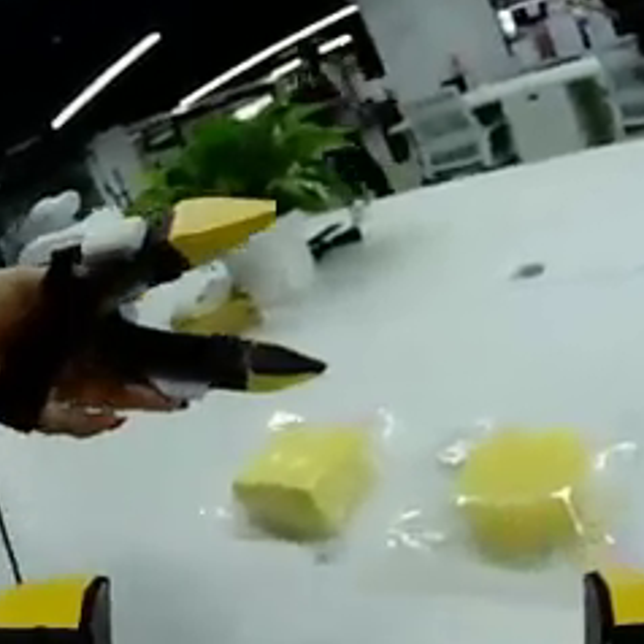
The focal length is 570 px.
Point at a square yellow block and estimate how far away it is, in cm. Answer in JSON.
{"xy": [299, 483], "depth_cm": 37.8}
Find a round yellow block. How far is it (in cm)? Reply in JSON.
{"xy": [520, 491], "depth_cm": 28.9}
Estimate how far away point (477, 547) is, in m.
0.311
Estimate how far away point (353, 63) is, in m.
5.134
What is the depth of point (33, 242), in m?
0.312
